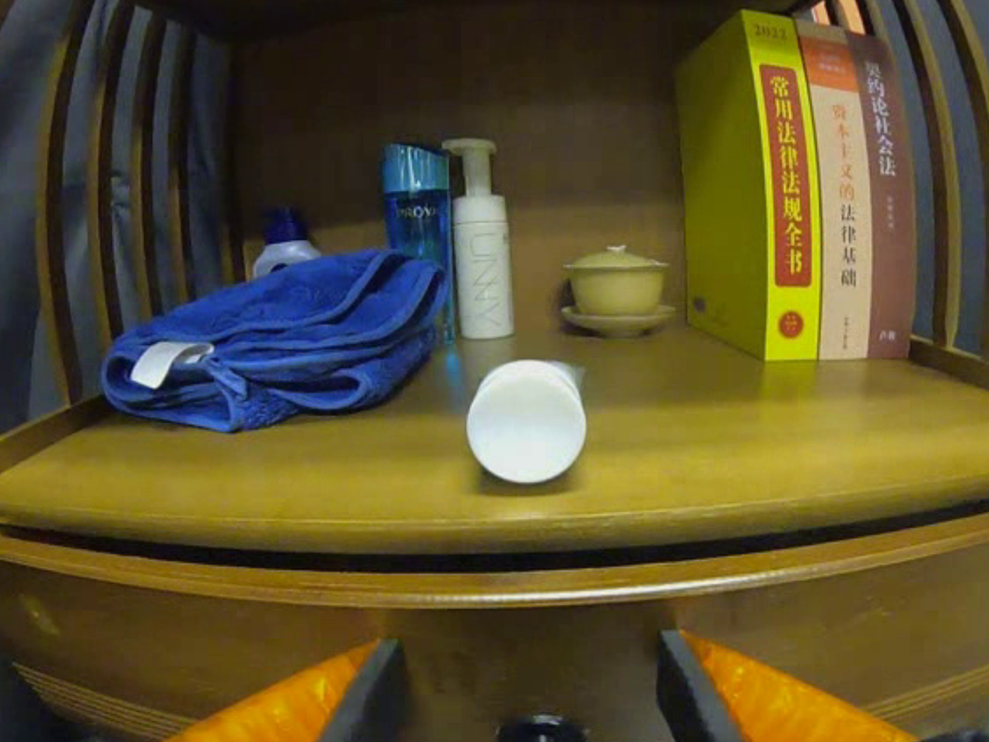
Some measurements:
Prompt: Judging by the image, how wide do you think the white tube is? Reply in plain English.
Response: Just about 1.5 inches.

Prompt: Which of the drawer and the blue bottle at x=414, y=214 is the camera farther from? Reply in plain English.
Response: The blue bottle is further away.

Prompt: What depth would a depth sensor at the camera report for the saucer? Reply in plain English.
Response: 17.0 inches, roughly.

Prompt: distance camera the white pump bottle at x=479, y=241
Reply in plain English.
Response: 17.5 inches, roughly.

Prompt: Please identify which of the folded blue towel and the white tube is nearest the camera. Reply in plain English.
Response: The white tube is closer.

